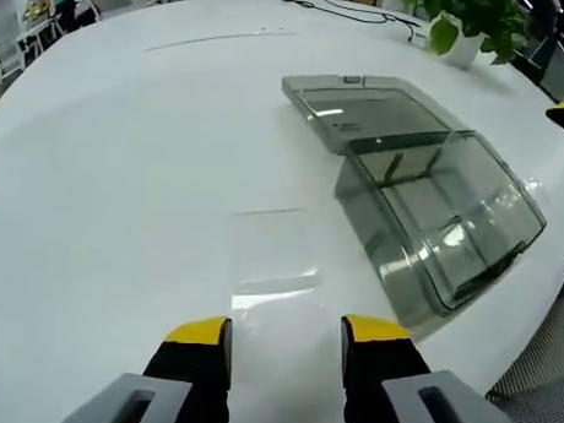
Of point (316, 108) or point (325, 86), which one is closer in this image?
point (316, 108)

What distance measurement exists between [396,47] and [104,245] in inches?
24.61

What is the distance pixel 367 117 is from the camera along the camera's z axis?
0.685 ft

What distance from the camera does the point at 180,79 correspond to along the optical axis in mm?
274

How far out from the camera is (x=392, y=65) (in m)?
0.368

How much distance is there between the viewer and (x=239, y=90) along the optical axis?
26.2 centimetres

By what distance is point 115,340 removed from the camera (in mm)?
114

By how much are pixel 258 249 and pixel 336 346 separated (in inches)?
2.93

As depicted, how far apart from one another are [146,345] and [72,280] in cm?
7.2

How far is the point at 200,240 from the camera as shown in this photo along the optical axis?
0.157 m

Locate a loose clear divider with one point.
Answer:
(275, 283)

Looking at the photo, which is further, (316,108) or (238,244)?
(316,108)

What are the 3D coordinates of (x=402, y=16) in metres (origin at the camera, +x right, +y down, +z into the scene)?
(0.534, -0.859, 0.810)

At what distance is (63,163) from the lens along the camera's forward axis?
183 mm

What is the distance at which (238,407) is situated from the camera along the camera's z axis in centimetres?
10.4

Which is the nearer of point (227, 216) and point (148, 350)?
point (148, 350)

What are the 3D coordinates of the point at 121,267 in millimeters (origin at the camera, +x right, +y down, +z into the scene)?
(-102, 36, 140)
